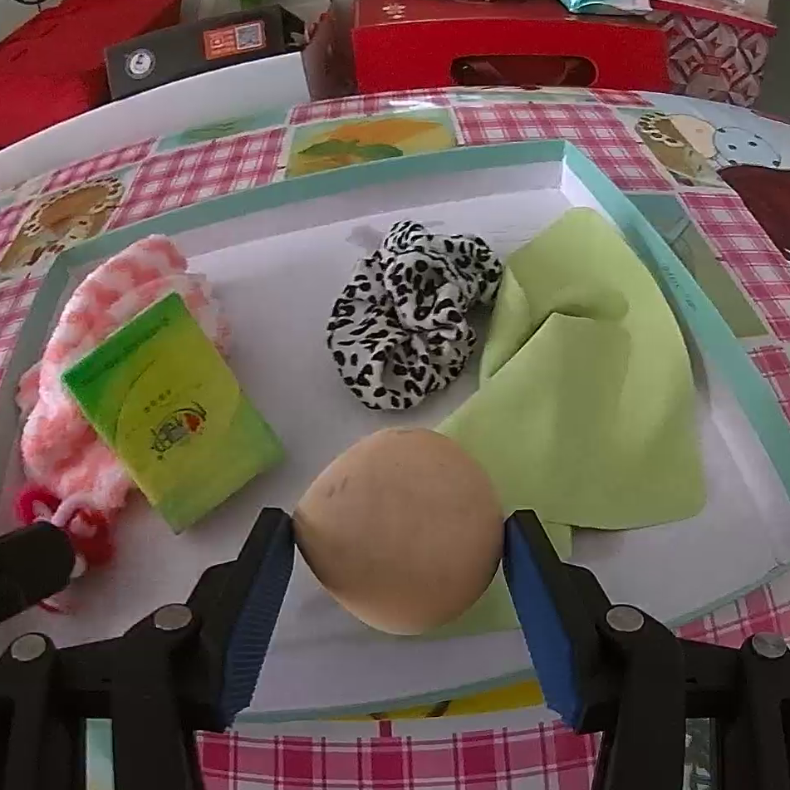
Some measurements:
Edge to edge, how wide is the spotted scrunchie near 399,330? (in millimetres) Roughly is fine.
Looks like 51 mm.
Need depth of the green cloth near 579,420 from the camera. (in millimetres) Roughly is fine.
Approximately 162 mm.
